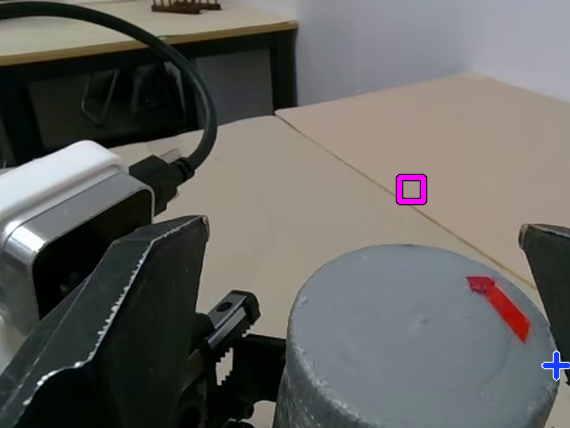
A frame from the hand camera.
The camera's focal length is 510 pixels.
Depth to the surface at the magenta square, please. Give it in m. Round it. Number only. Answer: 0.49
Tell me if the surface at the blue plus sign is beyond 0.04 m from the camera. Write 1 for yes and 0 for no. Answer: 1
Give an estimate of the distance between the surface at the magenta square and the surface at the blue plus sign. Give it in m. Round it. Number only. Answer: 0.42
